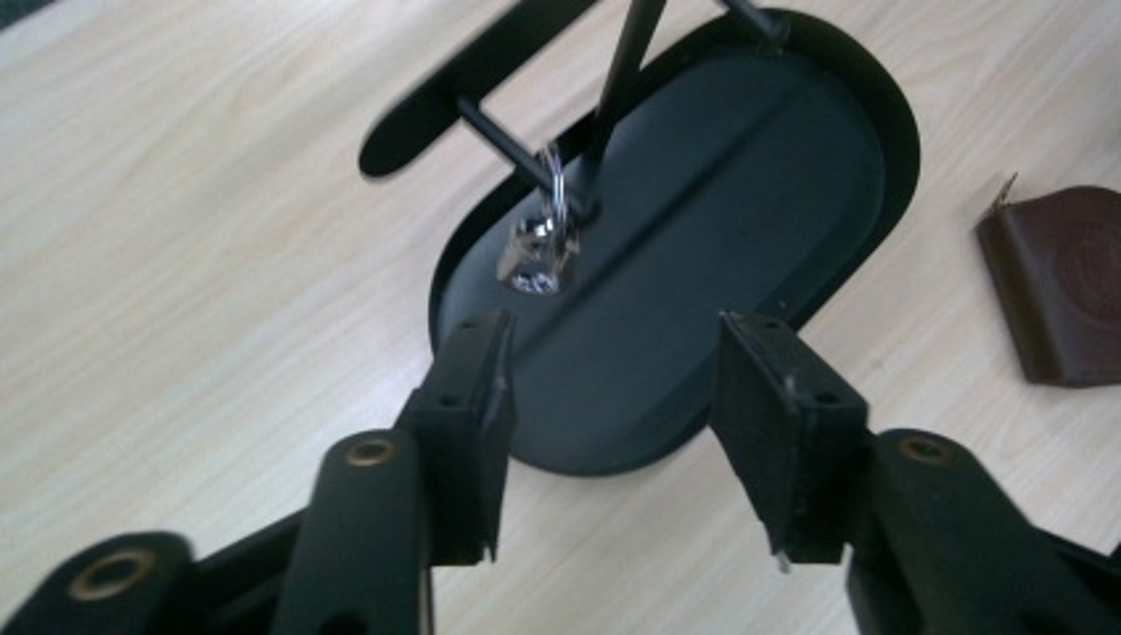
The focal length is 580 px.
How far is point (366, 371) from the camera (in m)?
0.29
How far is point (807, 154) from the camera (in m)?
0.33
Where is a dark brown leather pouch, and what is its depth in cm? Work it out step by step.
Pixel: (1048, 236)
Edges: (1049, 197), (1049, 382)
Size in pixels = 382 − 197 = 185 px
Actual size ≈ 10.1 cm
Depth = focal length × actual size ÷ size in pixels = 580 × 10.1 ÷ 185 = 31.7 cm
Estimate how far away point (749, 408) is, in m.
0.09
